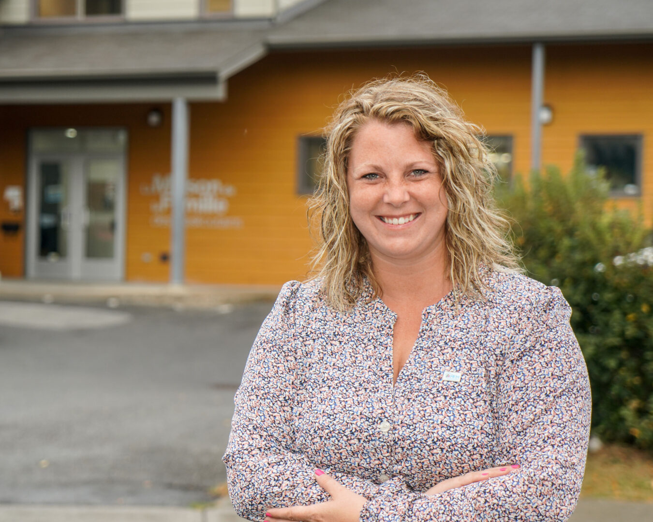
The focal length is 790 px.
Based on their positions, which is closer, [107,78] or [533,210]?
[533,210]

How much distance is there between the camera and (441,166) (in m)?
2.02

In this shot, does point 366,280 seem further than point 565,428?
Yes

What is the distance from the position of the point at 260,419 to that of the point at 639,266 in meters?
3.19

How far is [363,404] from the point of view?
1955mm

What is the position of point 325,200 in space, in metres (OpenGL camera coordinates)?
(0.00, 0.17, -2.21)

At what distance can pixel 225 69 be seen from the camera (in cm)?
1195

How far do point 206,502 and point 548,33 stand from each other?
985 centimetres

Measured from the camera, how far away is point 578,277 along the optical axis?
4.77 meters

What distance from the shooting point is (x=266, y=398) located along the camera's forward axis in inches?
79.8

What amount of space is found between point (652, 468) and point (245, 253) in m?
10.3

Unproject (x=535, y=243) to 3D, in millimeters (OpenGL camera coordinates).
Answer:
(1333, 113, -5004)

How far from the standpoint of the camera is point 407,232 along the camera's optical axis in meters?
2.02

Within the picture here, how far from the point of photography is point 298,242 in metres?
14.0

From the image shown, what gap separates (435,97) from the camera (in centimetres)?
201

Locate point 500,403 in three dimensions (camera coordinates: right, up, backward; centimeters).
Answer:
(42, -34, -190)

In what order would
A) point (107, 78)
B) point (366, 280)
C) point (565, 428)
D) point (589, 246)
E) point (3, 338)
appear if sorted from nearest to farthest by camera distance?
point (565, 428) < point (366, 280) < point (589, 246) < point (3, 338) < point (107, 78)

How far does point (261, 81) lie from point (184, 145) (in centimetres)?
218

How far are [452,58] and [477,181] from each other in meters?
11.7

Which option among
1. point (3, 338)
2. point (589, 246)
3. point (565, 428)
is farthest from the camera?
point (3, 338)

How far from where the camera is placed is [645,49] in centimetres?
1259

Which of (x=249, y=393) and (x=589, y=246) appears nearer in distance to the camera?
(x=249, y=393)

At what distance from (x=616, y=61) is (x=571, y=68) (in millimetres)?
712
